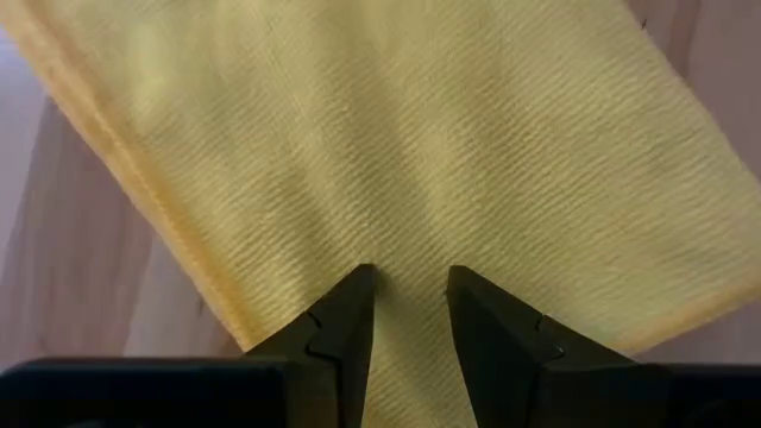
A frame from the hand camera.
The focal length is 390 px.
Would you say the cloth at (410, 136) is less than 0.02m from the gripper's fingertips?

no

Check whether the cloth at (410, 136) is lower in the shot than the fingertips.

no

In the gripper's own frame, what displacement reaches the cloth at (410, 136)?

0.002m to the left, 0.040m up, 0.016m forward

